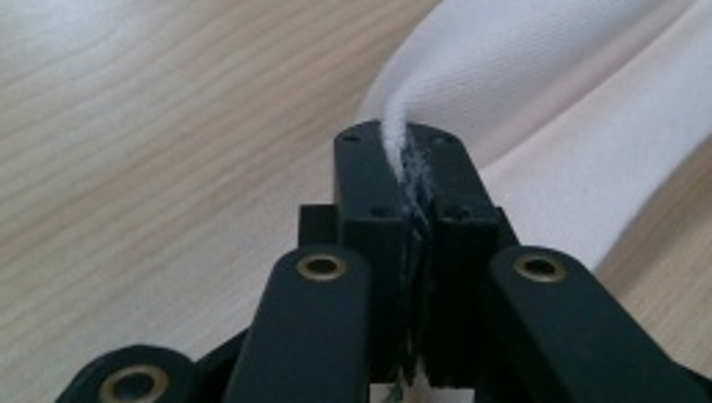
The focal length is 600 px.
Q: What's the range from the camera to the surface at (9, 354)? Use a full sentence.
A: Seen from the camera, the surface at (9, 354) lies at a depth of 0.130 metres.
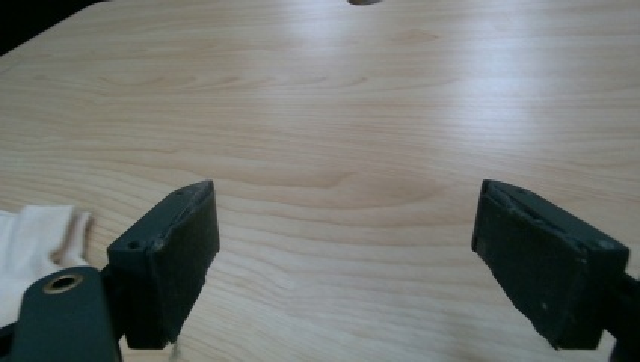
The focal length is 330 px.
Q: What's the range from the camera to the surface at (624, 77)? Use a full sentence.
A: Seen from the camera, the surface at (624, 77) lies at a depth of 0.196 metres.
